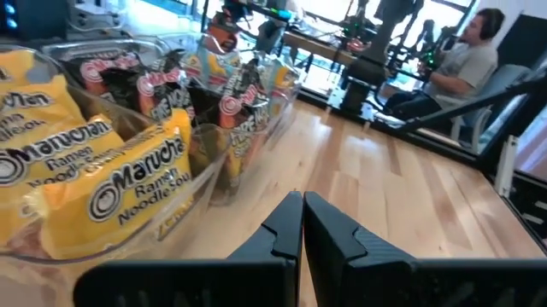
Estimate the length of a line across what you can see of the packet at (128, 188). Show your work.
Physical size ≈ 10.4 cm
Edge pixels: (40, 239), (187, 155)
Size in the image = √((187 - 40)² + (239 - 155)²) = 169 px
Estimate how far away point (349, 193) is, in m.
0.43
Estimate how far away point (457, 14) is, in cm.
338.4
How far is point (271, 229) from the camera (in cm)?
7.2
